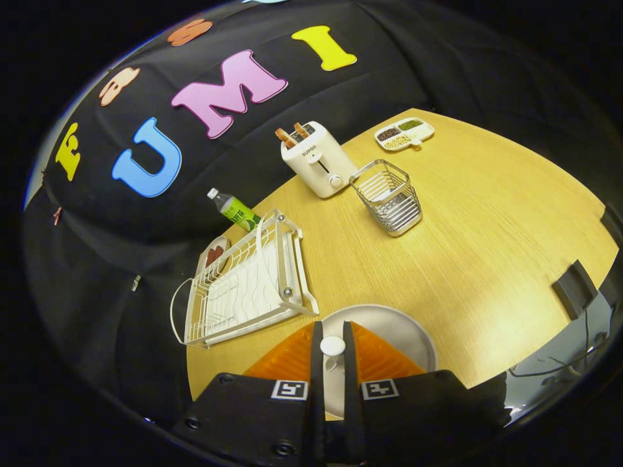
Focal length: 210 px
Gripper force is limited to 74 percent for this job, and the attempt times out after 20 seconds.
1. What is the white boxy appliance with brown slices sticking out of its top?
It is a toaster with bread in it.
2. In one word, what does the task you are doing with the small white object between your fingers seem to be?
Grasping
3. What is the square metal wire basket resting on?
The wooden table
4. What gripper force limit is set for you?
74 percent
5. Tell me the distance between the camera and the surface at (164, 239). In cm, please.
87.9 cm.
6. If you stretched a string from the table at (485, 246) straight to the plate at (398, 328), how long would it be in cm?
17.4 cm.
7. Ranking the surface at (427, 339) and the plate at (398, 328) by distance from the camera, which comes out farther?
The plate at (398, 328).
